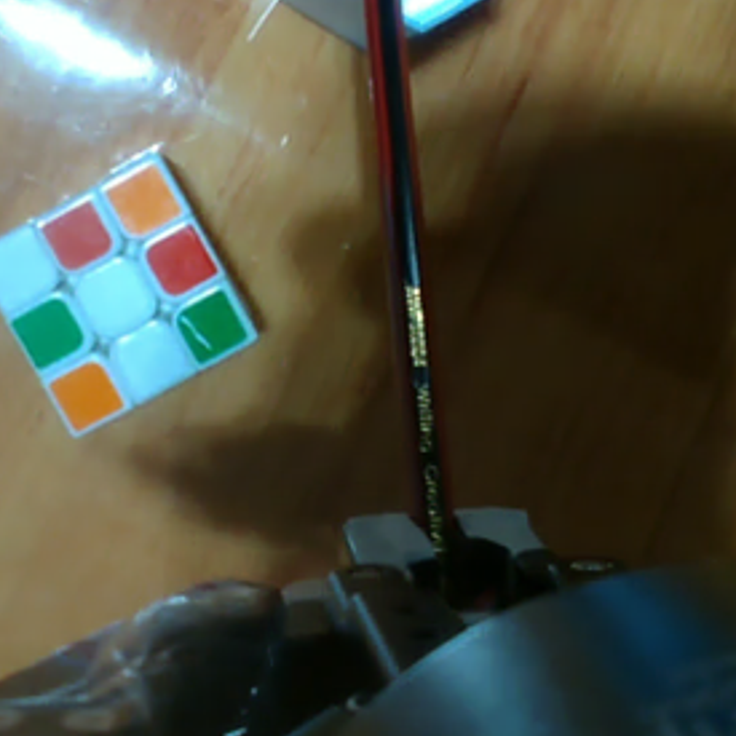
The span of the small multicoloured cube located at x=108, y=282 from edge to edge is 5.4 cm.
The small multicoloured cube located at x=108, y=282 appears at a camera distance of 30.6 cm.
